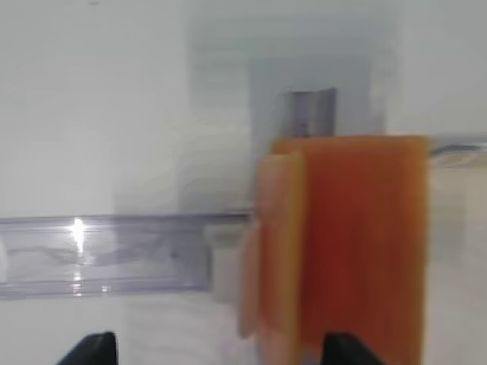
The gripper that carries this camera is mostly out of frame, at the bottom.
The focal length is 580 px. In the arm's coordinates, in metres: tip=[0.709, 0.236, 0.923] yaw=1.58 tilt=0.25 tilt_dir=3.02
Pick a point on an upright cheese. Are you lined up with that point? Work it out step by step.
Upright cheese: at (358, 261)
Spot straight below the gripper: (208, 265)
Offset right in the picture ≈ 0.049 m
Offset up in the picture ≈ 0.006 m
Picture right, in the arm's axes = (cos(yaw), sin(yaw)) = (cos(1.58), sin(1.58)) = (-0.009, 1.000)
Picture up, in the arm's axes = (-sin(yaw), cos(yaw)) = (-1.000, -0.009)
Move = offset right × picture right + offset up × picture up = 0.049 × (-0.009, 1.000) + 0.006 × (-1.000, -0.009) = (-0.006, 0.049) m
Goal = tip + move = (0.709, 0.236) + (-0.006, 0.049) = (0.703, 0.285) m
Length of the move = √((-0.006)² + 0.049²) = 0.049 m
Lined up (within 0.02 m)? 0.049 ≥ 0.02, so no
